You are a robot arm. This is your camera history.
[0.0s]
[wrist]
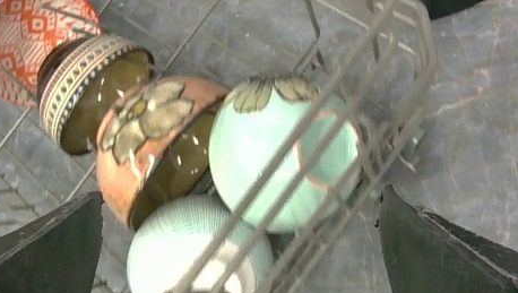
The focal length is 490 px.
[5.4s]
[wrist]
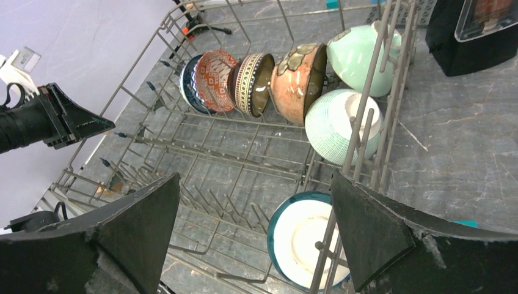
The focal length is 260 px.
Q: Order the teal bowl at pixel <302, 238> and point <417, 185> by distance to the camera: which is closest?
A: Pretty sure it's the teal bowl at pixel <302, 238>.
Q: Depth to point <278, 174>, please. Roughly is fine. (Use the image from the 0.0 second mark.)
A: Its depth is about 31 cm.
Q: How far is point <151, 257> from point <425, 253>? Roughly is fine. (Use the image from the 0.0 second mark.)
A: About 26 cm, straight-line.
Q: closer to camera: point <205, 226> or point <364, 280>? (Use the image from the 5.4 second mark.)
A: Point <364, 280>.
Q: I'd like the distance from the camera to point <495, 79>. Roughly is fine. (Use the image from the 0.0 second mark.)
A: Its depth is about 41 cm.
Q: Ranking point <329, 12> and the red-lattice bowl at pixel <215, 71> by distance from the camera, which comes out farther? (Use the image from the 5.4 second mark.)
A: It's point <329, 12>.
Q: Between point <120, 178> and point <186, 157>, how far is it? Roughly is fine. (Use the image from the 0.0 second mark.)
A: About 5 cm.
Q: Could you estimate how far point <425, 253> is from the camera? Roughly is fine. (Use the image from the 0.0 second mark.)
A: I'd say 11 cm.
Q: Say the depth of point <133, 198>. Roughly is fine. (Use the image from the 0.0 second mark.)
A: Roughly 33 cm.
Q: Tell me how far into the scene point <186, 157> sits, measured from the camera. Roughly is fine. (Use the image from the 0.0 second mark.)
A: The camera is 33 cm from point <186, 157>.
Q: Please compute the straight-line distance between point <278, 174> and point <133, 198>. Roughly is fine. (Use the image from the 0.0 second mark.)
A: About 10 cm, straight-line.
